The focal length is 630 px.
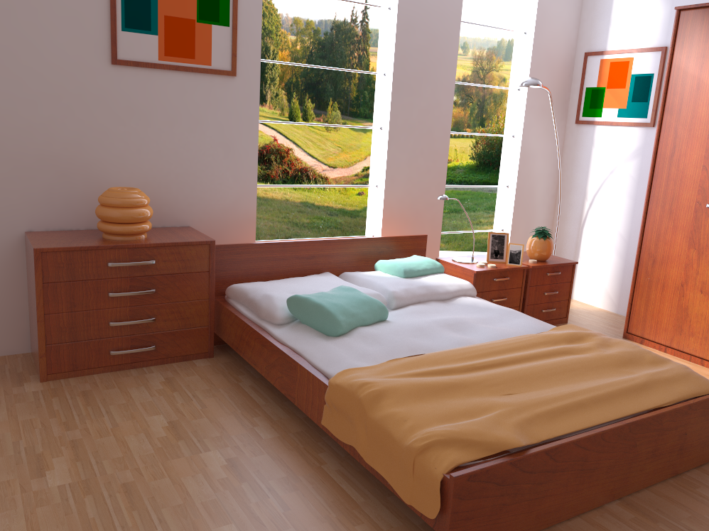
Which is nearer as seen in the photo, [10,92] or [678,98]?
[10,92]

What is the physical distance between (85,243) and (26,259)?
41 centimetres

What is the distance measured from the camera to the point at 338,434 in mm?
2257

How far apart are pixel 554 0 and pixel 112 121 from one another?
3.20 metres

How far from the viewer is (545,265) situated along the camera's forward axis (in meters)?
4.01

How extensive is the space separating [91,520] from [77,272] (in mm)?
1259

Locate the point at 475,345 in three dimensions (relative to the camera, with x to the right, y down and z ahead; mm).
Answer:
(516, 341, 2688)

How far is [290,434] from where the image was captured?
2.53 m

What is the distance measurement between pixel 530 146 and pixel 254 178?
87.3 inches

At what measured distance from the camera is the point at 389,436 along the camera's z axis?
1.99 meters

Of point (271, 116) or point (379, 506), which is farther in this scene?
point (271, 116)

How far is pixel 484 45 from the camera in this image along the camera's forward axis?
20.6 feet

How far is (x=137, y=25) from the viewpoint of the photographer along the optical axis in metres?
3.10

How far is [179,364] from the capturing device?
315cm

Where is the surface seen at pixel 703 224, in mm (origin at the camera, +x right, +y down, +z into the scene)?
(1962, -230, 3549)

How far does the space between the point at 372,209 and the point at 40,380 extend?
89.0 inches

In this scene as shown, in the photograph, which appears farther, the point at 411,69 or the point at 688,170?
the point at 411,69

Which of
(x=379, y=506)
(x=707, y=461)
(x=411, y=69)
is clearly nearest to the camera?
(x=379, y=506)

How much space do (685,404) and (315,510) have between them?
4.59ft

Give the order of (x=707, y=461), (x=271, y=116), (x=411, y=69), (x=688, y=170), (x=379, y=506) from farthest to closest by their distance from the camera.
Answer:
(x=271, y=116)
(x=411, y=69)
(x=688, y=170)
(x=707, y=461)
(x=379, y=506)

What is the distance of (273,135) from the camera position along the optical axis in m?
5.84

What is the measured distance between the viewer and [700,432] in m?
2.42

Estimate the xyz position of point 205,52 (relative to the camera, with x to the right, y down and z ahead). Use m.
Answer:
(-0.78, -1.12, 3.31)
